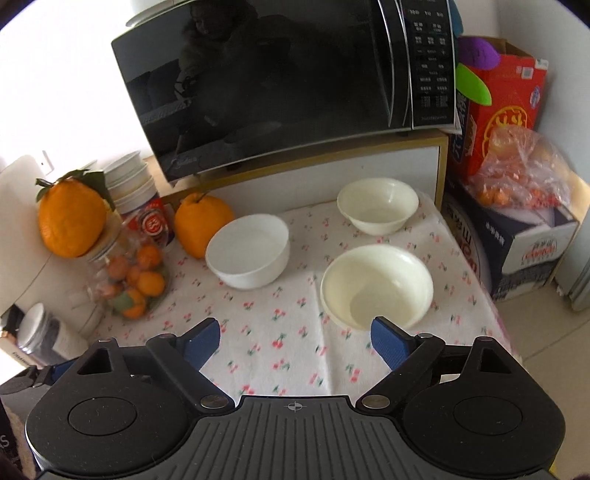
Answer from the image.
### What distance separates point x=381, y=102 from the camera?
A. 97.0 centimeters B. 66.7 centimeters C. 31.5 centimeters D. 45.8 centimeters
C

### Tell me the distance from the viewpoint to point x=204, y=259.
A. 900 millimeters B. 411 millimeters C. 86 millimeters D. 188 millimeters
B

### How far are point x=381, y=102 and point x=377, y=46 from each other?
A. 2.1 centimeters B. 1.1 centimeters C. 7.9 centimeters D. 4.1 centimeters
C

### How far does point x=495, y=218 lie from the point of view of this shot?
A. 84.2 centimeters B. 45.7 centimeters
B

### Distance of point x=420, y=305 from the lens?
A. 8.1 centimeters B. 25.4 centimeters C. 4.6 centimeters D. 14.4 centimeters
B

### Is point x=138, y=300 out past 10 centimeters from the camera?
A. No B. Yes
B

